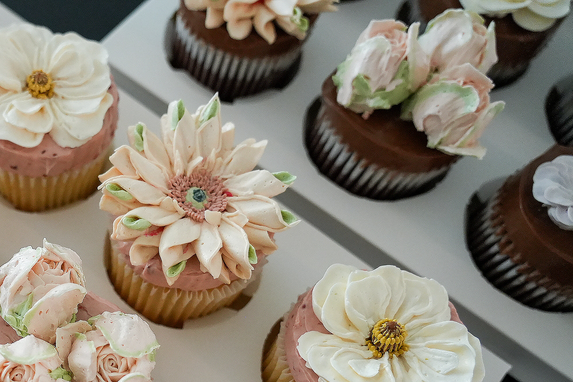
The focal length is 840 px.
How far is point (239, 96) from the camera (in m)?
0.417
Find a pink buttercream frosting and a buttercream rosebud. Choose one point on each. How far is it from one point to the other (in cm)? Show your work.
Pink buttercream frosting: pixel (184, 277), depth ≈ 31.4 cm
Buttercream rosebud: pixel (453, 109), depth ≈ 35.2 cm
Offset across the image ≈ 12.6 cm
Depth offset = 35.2 - 31.4 = 3.8 cm
Distance = √(offset across the image² + depth offset²) = √(12.6² + 3.8²) = 13.2 cm
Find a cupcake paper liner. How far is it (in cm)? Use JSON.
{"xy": [167, 297], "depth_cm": 33.1}
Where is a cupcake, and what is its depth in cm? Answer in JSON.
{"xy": [189, 215], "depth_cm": 31.6}
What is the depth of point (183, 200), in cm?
32.0
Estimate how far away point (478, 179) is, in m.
0.417
